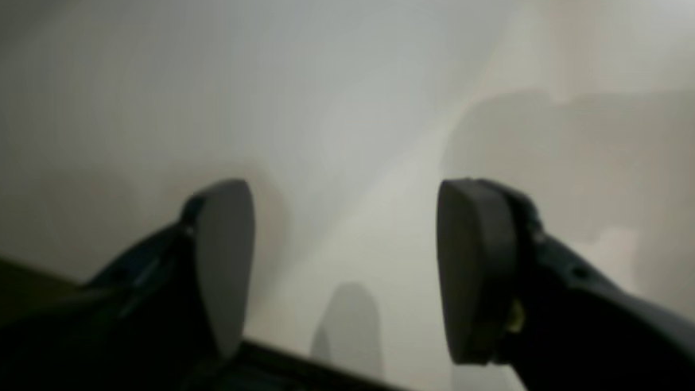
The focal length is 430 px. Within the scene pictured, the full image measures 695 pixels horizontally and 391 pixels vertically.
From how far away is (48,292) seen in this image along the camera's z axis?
7.47 inches

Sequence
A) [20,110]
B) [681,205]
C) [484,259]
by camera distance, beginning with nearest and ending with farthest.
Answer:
[484,259] → [681,205] → [20,110]

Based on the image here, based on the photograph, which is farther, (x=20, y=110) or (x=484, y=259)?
(x=20, y=110)

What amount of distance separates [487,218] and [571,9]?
15.2cm

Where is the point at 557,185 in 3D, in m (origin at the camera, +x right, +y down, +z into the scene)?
(0.081, -0.004, 0.165)

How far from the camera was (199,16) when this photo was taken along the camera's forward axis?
0.231 meters

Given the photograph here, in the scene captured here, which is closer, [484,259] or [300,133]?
[484,259]

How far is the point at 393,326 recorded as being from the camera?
159 millimetres

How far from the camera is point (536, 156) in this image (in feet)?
0.560

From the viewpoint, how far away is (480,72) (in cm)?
18.8

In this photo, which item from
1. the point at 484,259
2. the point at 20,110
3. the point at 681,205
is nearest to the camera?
the point at 484,259

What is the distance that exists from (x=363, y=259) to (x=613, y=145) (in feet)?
0.348

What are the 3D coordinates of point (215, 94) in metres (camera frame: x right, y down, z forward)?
(-0.062, -0.048, 0.211)

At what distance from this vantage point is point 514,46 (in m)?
0.189

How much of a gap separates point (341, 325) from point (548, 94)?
125 millimetres

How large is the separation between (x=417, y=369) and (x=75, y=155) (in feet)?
0.616

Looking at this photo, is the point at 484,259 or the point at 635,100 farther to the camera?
the point at 635,100

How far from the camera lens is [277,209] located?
7.22 inches

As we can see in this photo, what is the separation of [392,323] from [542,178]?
81 millimetres

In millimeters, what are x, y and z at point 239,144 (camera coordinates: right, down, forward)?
(-48, -23, 198)

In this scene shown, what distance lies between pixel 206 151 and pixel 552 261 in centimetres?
16.2

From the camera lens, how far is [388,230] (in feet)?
0.563

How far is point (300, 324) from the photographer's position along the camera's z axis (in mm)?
165
